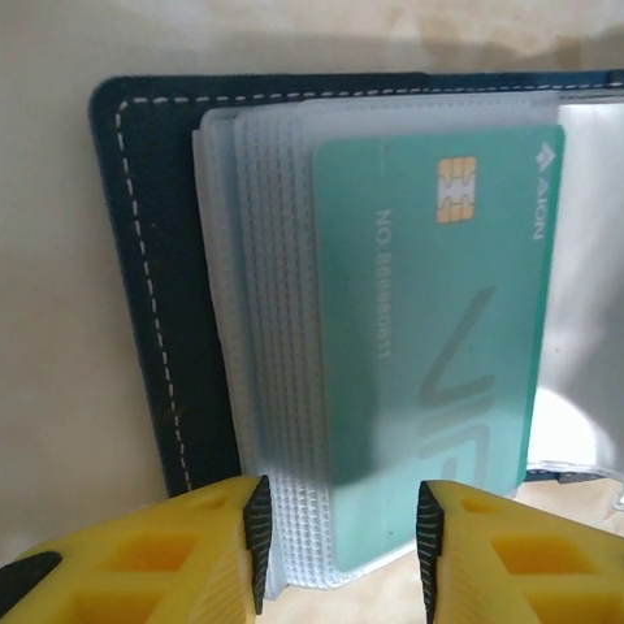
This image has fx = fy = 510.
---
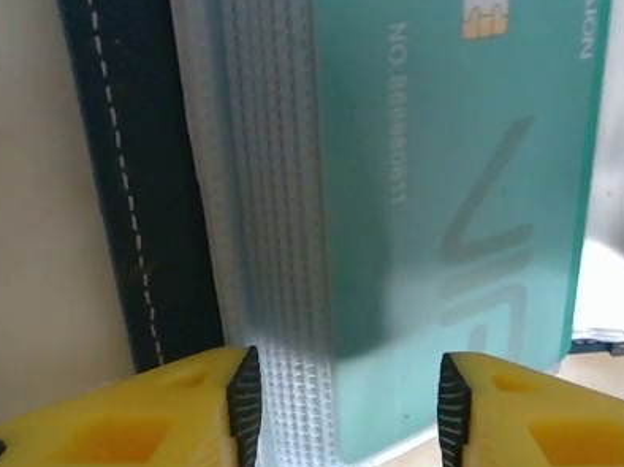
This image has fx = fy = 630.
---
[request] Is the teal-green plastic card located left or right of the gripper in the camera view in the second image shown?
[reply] right
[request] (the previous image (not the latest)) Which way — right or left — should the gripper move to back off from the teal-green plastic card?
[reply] left
